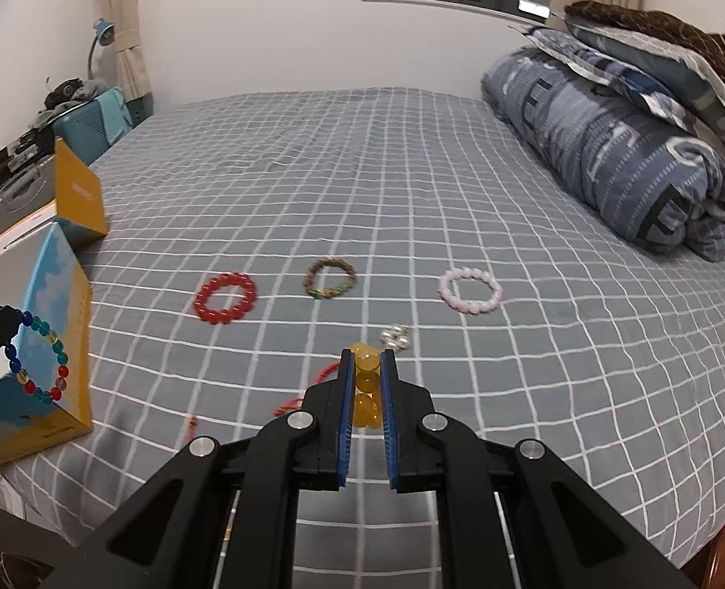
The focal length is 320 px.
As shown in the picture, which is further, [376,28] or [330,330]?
[376,28]

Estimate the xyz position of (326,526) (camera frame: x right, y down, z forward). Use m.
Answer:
(-0.026, 0.158, 0.171)

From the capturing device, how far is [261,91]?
1.001 meters

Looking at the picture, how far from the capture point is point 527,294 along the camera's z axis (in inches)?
12.95

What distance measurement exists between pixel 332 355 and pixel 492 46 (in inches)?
47.01

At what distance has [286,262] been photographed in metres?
0.374

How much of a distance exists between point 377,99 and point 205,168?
0.624 metres

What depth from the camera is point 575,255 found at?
0.378 metres

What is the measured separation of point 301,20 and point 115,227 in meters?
0.958

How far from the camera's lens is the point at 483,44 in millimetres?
809

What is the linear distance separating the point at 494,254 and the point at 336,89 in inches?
38.43

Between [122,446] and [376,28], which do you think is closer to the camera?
[122,446]

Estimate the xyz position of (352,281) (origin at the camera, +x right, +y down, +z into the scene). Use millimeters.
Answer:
(-11, -14, 342)

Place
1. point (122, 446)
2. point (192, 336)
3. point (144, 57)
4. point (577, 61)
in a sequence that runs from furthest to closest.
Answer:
point (144, 57) > point (577, 61) > point (192, 336) > point (122, 446)

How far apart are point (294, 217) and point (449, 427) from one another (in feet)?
1.417

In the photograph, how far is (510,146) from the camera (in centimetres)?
74.9

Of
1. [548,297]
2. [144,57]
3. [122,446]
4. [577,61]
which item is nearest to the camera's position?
[122,446]

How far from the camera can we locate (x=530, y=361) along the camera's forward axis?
26.7 cm

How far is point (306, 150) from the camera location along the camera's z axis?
2.254ft

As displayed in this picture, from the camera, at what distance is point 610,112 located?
1.299ft

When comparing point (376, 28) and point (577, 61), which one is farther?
point (376, 28)

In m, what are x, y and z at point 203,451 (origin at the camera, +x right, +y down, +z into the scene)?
(-0.037, 0.037, 0.060)

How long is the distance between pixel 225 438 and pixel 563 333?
33.7cm
